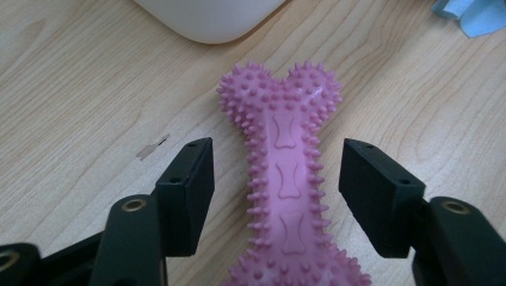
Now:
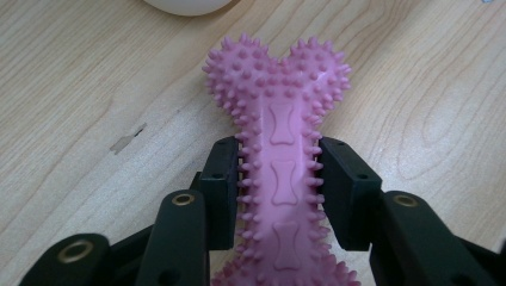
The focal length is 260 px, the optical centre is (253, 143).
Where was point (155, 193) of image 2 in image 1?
hidden
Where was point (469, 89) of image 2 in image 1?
[458, 113]
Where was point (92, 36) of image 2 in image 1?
[126, 58]
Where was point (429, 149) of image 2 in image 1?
[422, 165]
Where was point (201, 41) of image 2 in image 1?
[220, 65]
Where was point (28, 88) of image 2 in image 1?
[69, 101]
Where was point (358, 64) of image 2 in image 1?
[358, 88]
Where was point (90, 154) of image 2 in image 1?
[118, 159]
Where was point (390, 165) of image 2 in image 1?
hidden
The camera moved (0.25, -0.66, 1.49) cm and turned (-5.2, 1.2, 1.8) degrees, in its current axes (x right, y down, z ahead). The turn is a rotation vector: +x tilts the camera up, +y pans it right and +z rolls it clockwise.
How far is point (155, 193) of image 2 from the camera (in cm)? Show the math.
In image 1: hidden, so can't triangulate
Estimated depth ≈ 11.7 cm
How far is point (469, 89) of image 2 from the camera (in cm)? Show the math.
In image 1: (458, 113)
Lens distortion: small
Corrected for the turn = (458, 113) rotated by (5.2, -1.2, -1.8) degrees = (451, 83)
Shift in x = 451 − 469 = -18 px
Pixels from centre = 451 − 253 = 198 px
Depth = (focal length × move right − pixels from centre × move ahead) / shift = (260 × 0.25 − 198 × 1.49) / (-18) = (65 − 295.02) / (-18) = -230.02 / (-18) = 12.8 cm
